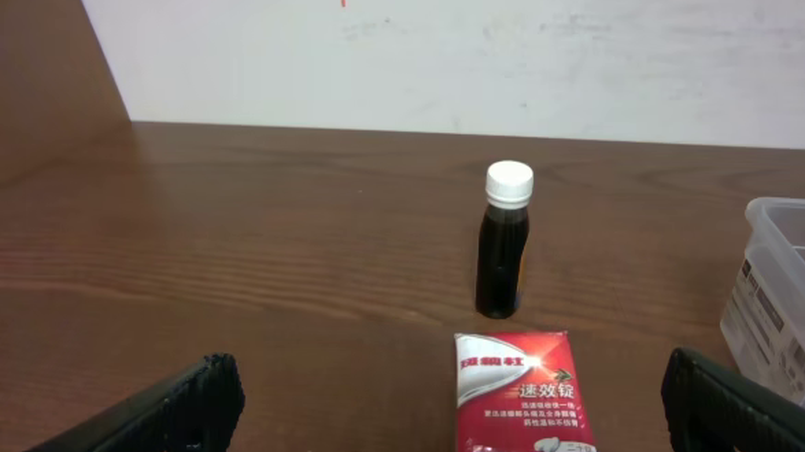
**Question:** Toward which side of the frame must the container seen at (800, 318) be moved to get to the white cap seen at (510, 174)? Choose left or right.
A: right B: left
**Answer:** B

**Question:** Which direction, right or left, would a robot push the red packet to get it to the container seen at (800, 318)?
A: left B: right
**Answer:** B

**Question:** Does the red packet need to move down or up in the image so that it reaches the container seen at (800, 318)?
A: up B: down
**Answer:** A

**Question:** In the image, going from the container seen at (800, 318) to the white cap seen at (510, 174), is the direction up or down?
A: down B: up
**Answer:** B

